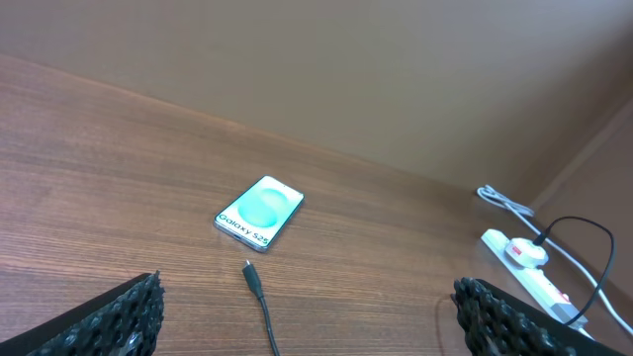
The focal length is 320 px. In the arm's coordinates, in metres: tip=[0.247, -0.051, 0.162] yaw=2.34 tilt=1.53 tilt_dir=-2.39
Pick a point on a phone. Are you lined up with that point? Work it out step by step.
Phone: pixel (253, 219)
Where the gripper would land if lowered vertically: below the image
Error right in the image ≈ -0.006 m
Error up in the image ≈ 0.248 m
Image right, in the arm's axes = (cos(yaw), sin(yaw)) = (cos(2.34), sin(2.34)) = (-0.696, 0.718)
Image up, in the arm's axes = (-sin(yaw), cos(yaw)) = (-0.718, -0.696)
Move = error right × image right + error up × image up = -0.006 × (-0.696, 0.718) + 0.248 × (-0.718, -0.696) = (-0.174, -0.177) m
New position = tip + move = (0.247, -0.051) + (-0.174, -0.177) = (0.073, -0.228) m
Distance to move = √((-0.174)² + (-0.177)²) = 0.248 m
Lined up (within 0.02 m)? 0.248 ≥ 0.02, so no
